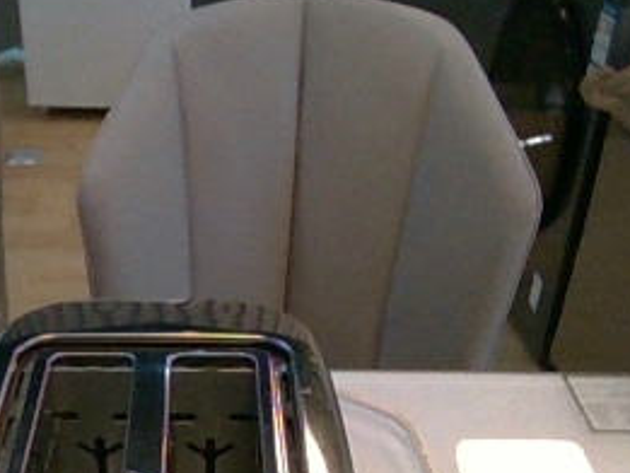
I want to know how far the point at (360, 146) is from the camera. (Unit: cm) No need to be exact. Depth: 111 cm.
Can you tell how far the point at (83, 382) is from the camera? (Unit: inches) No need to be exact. The point at (83, 382) sits about 16 in away.
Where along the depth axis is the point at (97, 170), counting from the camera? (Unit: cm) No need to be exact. 101 cm or so.
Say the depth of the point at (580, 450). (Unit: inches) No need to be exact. It's roughly 28 in from the lens.
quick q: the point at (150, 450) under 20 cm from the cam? Nope
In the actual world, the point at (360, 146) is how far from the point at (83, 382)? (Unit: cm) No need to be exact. Just about 74 cm.
